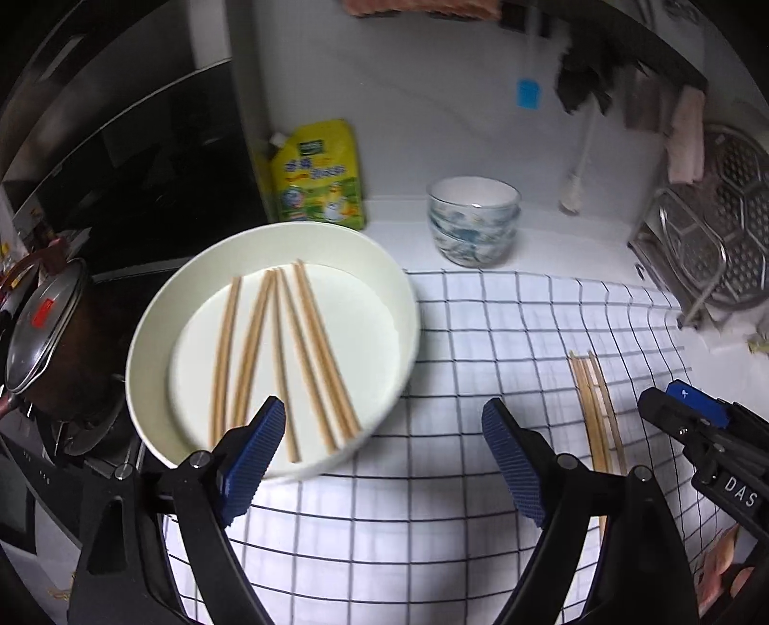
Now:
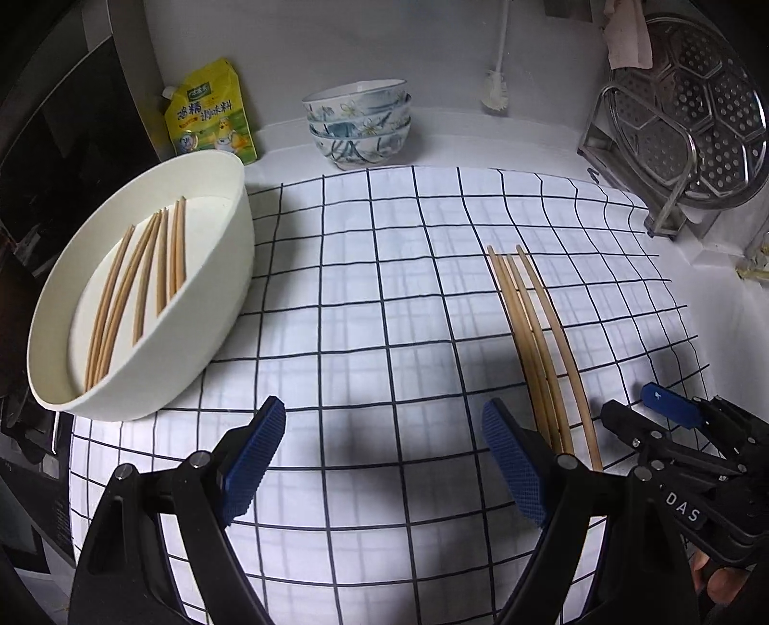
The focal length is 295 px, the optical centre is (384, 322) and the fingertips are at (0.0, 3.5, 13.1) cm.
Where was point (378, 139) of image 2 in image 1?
[494, 246]
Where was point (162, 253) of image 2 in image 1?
[292, 319]
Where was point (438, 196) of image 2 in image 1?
[534, 302]
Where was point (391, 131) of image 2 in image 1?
[504, 241]
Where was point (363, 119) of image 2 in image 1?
[487, 229]
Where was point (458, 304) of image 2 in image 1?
[551, 398]
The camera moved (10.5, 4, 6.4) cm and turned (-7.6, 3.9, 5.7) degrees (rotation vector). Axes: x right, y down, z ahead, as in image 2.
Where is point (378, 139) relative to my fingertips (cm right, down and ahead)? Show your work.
Same point in image 1: (494, 246)
Lens distortion: too large to triangulate
Depth ≈ 25.9 cm
Right of the camera ≈ -0.5 cm
Down from the camera ≈ -18.7 cm
From the fingertips = (right, down, depth) - fingertips = (-0.5, -18.7, 25.9) - (0.0, 3.5, 13.1) = (-0.5, -22.2, 12.8) cm
Would the fingertips close on that exact spot? no
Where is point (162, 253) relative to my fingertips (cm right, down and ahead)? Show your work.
Same point in image 1: (292, 319)
Lens distortion: too large to triangulate
Depth ≈ 22.5 cm
Right of the camera ≈ -22.0 cm
Down from the camera ≈ -6.8 cm
From the fingertips = (right, down, depth) - fingertips = (-22.0, -6.8, 22.5) - (0.0, 3.5, 13.1) = (-22.0, -10.3, 9.4) cm
Would the fingertips close on that exact spot? no
